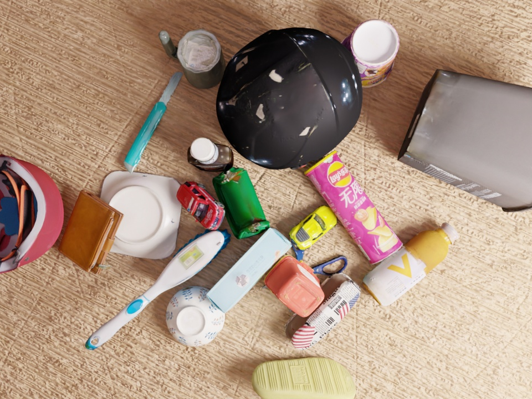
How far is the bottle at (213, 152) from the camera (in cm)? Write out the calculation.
Edges: (186, 154), (233, 154)
Physical size: about 8.1 cm
Size in the image = 233 - 186 = 47 px
Focal length: about 510 px
Depth = focal length * physical size / size in the image = 510 * 8.1 / 47 = 87.9 cm
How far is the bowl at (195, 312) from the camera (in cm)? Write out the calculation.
Edges: (195, 286), (195, 347)
Physical size: about 11.4 cm
Size in the image = 347 - 286 = 61 px
Depth = focal length * physical size / size in the image = 510 * 11.4 / 61 = 95.3 cm
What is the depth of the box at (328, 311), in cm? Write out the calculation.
Edges: (352, 279), (292, 345)
Physical size: about 16.1 cm
Size in the image = sqrt((352 - 292)^2 + (345 - 279)^2) = 89 px
Depth = focal length * physical size / size in the image = 510 * 16.1 / 89 = 92.3 cm
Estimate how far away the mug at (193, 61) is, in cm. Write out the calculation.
Edges: (163, 30), (209, 88)
Physical size: about 13.5 cm
Size in the image = sqrt((209 - 163)^2 + (88 - 30)^2) = 74 px
Depth = focal length * physical size / size in the image = 510 * 13.5 / 74 = 93.0 cm
